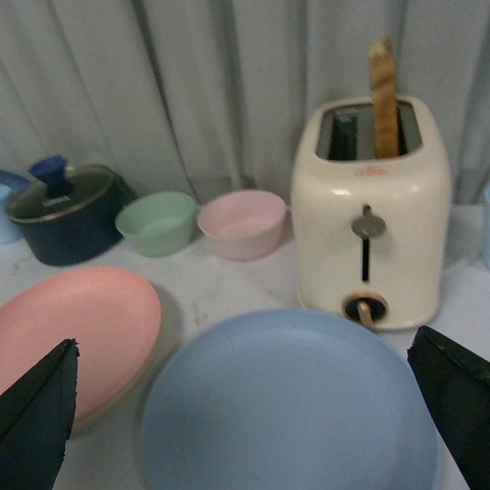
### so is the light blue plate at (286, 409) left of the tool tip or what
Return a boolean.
False

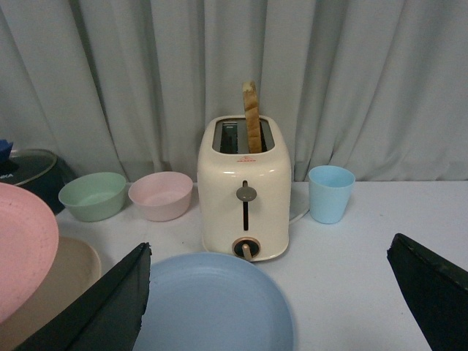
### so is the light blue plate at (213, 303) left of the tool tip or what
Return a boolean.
True

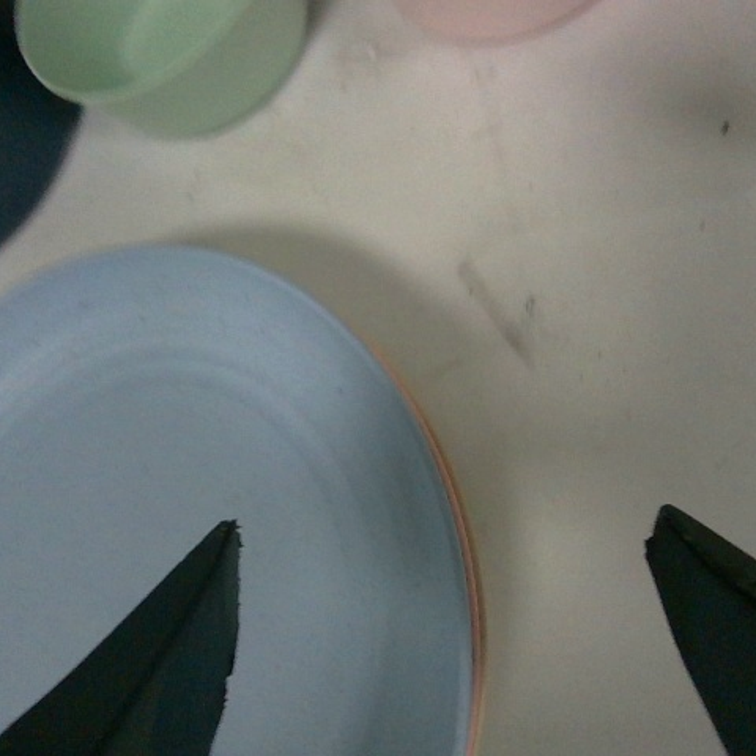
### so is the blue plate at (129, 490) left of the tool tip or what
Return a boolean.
True

